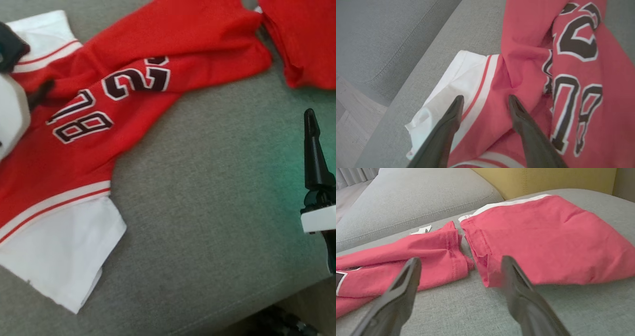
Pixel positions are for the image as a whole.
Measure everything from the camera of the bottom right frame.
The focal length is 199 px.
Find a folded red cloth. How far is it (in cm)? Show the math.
Location: (554, 239)
Edges: (468, 242), (624, 237)
Size in pixels = √((624 − 468)² + (242 − 237)²) = 156 px
Real size ≈ 15.6 cm
Depth = focal length × real size ÷ size in pixels = 199 × 15.6 ÷ 156 = 19.9 cm
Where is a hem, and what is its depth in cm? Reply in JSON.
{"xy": [454, 247], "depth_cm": 25.5}
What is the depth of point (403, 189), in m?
0.700
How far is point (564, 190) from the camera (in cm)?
43.6
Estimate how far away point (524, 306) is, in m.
0.080
